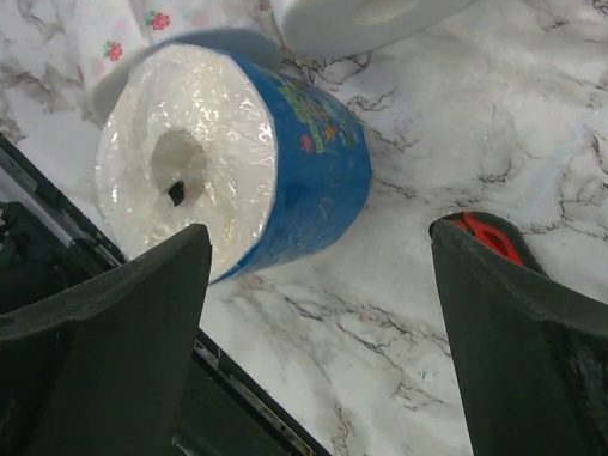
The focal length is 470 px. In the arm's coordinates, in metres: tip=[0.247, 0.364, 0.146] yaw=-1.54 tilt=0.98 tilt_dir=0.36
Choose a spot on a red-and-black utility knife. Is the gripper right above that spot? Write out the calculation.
Red-and-black utility knife: pixel (493, 231)
Going straight down, the gripper lands at: (431, 211)
Gap right in the image: about 0.037 m
Gap up in the image: about -0.009 m
Image right, in the arm's axes = (cos(yaw), sin(yaw)) = (cos(-1.54), sin(-1.54)) = (0.031, -1.000)
Image up, in the arm's axes = (-sin(yaw), cos(yaw)) = (1.000, 0.031)
Move = gap right * image right + gap up * image up = 0.037 * (0.031, -1.000) + (-0.009) * (1.000, 0.031) = (-0.008, -0.037) m
Goal = tip + move = (0.247, 0.364) + (-0.008, -0.037) = (0.239, 0.327) m
Distance to move = sqrt((-0.008)^2 + (-0.037)^2) = 0.038 m
Lined up (within 0.02 m)? 0.038 >= 0.02, so no
